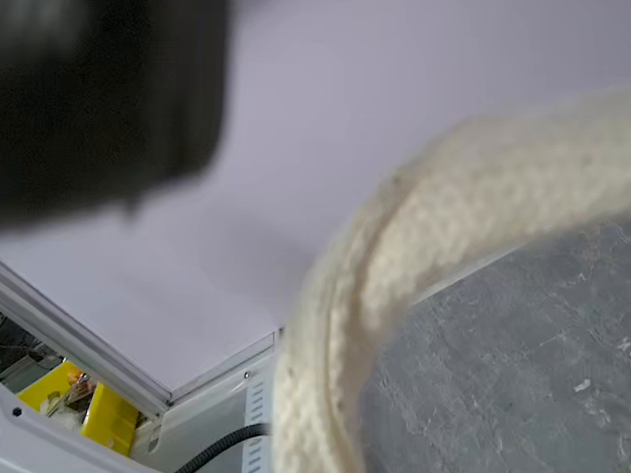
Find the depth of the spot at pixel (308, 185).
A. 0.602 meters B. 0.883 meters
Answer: A
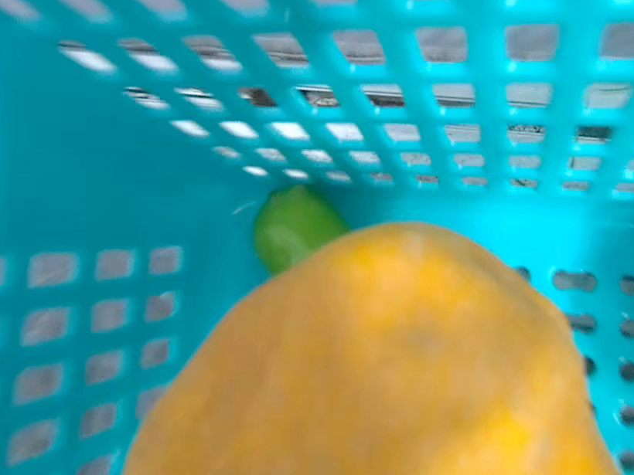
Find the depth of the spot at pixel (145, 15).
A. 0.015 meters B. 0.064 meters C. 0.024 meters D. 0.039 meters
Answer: B
